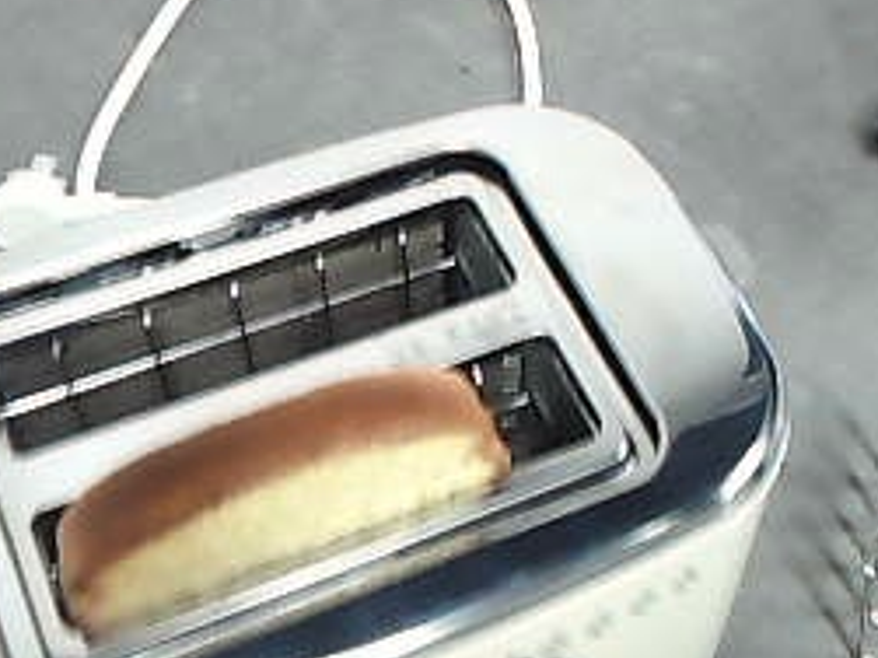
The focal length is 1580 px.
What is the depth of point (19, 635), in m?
0.36
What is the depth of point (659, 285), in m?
0.42
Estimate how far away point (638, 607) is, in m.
0.41
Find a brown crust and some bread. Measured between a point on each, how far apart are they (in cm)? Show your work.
Brown crust: pixel (397, 407), depth ≈ 36.2 cm
Bread: pixel (257, 495), depth ≈ 34.6 cm
Offset in the image plane ≈ 3.5 cm
Depth offset = 36.2 - 34.6 = 1.6 cm
Distance = sqrt(offset in the image plane^2 + depth offset^2) = sqrt(3.5^2 + 1.6^2) = 3.8 cm
